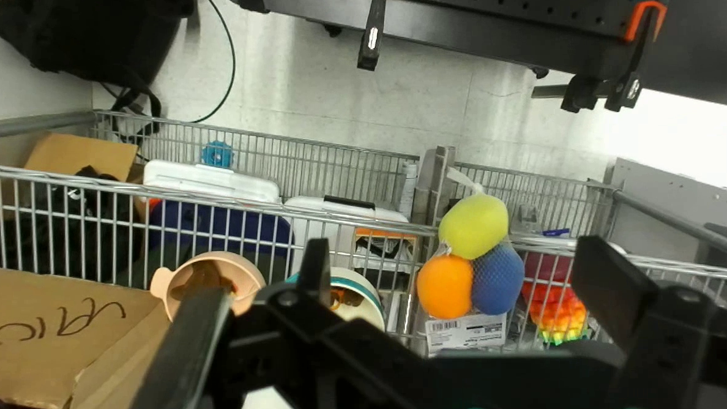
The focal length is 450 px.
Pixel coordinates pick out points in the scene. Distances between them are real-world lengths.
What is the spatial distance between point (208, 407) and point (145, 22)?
1.133 metres

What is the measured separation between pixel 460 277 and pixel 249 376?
0.429 meters

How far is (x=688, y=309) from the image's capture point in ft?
0.354

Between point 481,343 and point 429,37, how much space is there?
1.246 feet

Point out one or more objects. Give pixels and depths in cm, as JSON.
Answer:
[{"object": "doll", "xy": [205, 276], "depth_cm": 54.9}, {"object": "bowl", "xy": [246, 270], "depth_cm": 52.1}]

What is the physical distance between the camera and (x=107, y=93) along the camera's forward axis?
3.959 feet

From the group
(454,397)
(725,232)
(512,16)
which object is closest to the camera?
(454,397)

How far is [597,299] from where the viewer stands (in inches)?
5.61

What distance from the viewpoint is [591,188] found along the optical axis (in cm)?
117.4

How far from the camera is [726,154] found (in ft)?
3.312

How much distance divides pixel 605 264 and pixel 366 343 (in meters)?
0.090

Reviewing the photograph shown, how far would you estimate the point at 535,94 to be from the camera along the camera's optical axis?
654 mm

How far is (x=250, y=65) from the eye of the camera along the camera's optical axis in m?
1.201

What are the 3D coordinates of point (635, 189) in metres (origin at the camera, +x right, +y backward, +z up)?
(0.650, -1.059, 0.036)

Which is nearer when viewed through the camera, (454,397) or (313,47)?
(454,397)

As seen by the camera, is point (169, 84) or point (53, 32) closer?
point (53, 32)

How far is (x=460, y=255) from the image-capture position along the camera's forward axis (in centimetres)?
51.4

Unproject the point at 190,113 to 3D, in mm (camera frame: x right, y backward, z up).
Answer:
(-474, -1239, 249)
